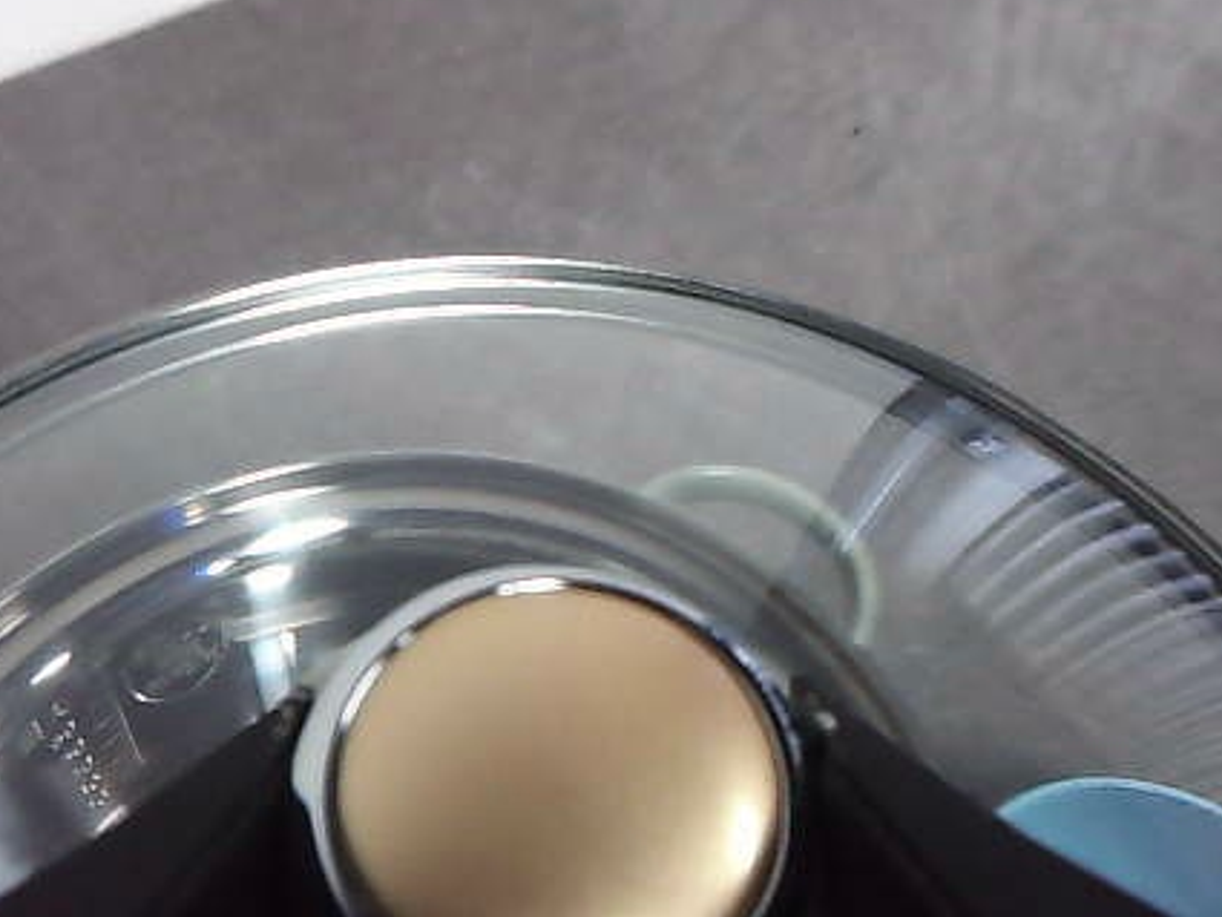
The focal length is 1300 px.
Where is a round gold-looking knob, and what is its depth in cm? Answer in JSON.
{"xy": [562, 774], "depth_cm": 10.1}
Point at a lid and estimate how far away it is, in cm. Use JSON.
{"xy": [150, 538], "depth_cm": 17.7}
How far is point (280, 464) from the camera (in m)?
0.183
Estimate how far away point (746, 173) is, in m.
0.623
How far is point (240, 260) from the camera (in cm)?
57.5
